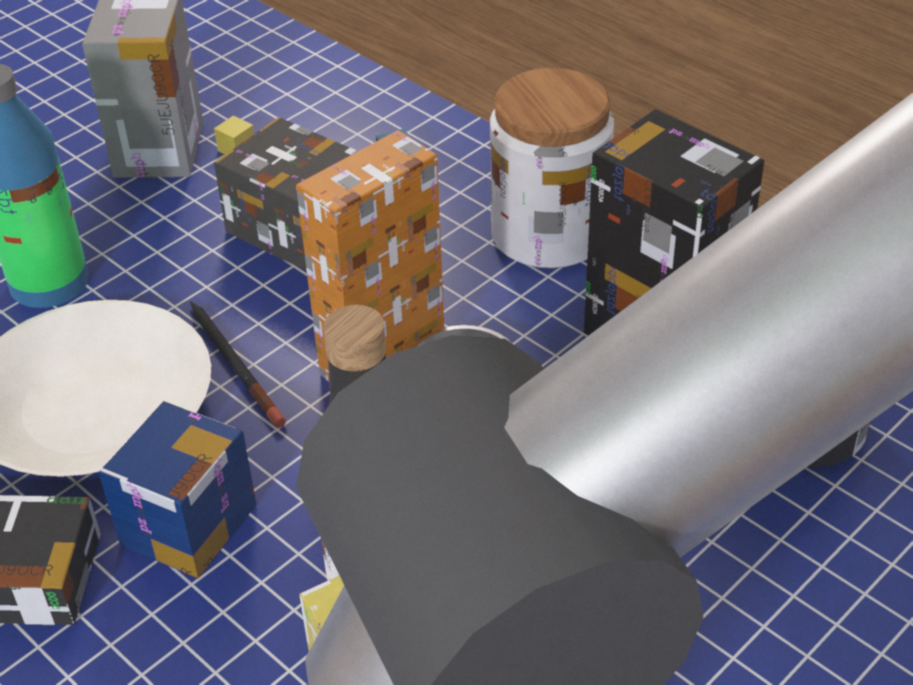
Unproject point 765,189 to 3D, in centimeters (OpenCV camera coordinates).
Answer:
(48.9, -24.3, 229.2)

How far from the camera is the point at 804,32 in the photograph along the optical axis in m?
2.628

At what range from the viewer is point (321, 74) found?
129.9cm

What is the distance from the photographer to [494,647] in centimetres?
42.8

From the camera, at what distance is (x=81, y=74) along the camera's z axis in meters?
1.310

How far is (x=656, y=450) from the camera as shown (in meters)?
0.444

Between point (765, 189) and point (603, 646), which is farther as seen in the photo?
point (765, 189)

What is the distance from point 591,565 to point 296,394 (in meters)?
0.601

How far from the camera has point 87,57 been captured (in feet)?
3.657

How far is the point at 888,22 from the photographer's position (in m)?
2.646

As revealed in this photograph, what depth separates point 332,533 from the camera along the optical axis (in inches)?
19.08

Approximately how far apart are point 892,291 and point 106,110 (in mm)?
840

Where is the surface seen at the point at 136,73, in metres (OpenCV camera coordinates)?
(-0.248, -0.209, 1.124)

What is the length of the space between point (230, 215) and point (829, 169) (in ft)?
2.386

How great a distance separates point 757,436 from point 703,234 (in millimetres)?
477

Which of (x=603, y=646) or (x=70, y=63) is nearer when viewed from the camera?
(x=603, y=646)

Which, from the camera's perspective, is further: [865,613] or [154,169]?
[154,169]
